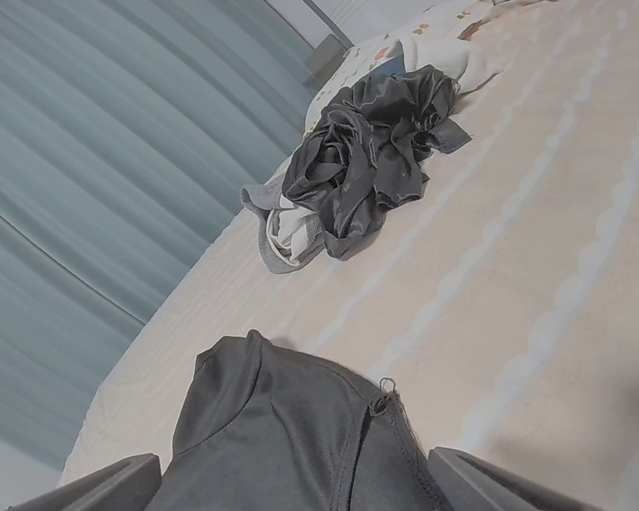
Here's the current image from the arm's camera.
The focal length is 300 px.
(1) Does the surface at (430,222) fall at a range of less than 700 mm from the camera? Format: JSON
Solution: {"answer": true}
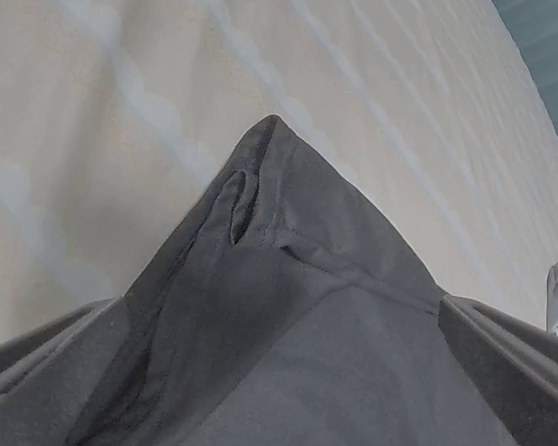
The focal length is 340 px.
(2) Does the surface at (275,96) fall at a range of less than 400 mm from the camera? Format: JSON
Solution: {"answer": true}
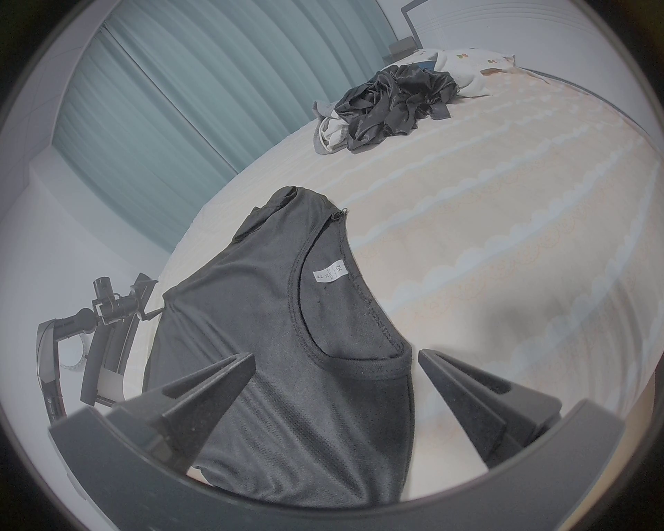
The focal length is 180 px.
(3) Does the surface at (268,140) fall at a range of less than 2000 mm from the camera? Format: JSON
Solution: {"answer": true}
